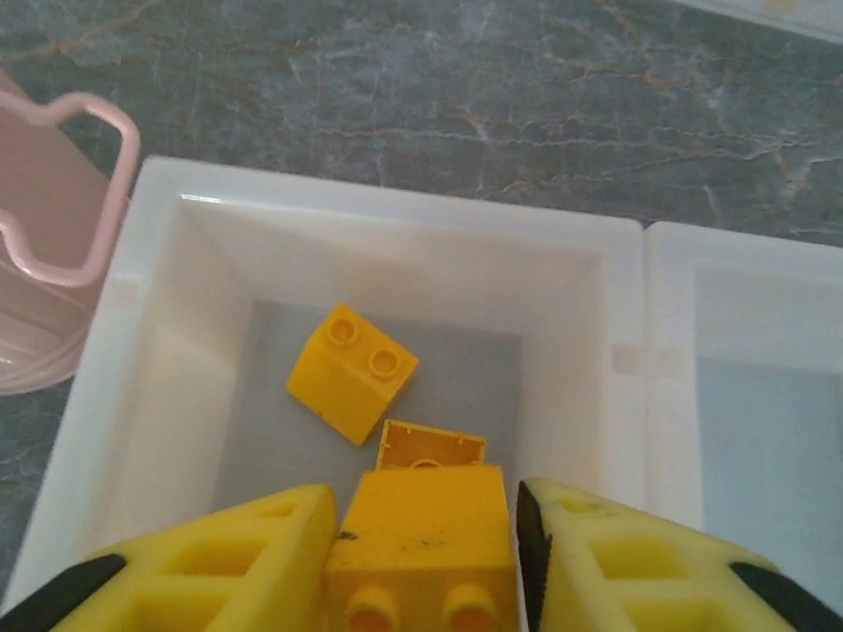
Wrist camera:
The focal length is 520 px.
Q1. If the photo is trimmed a little at a time from the top, which of the yellow brick at x=418, y=553 or the pink cup at x=54, y=250 gets cut off first?
A1. The pink cup.

Q2. If the yellow brick at x=418, y=553 is handed over to where the pink cup at x=54, y=250 sits, which way does it travel in the image, right or left?
A2. Left.

Q3. Suppose the frame gets spun around a half turn. Would the yellow brick at x=418, y=553 then be to the left or right of the pink cup at x=54, y=250?
A3. Left.

Q4. If a depth cutoff kept only the closer of the pink cup at x=54, y=250 and the yellow brick at x=418, y=553, would the pink cup at x=54, y=250 be kept?
A4. No.

Q5. Turning the camera which way, right or left, would fail to move the tray at x=153, y=283 toward the centre of the frame?
A5. Right.

Q6. Going by the picture, should the tray at x=153, y=283 be shifted right or left to make it more off-centre?
A6. Left.

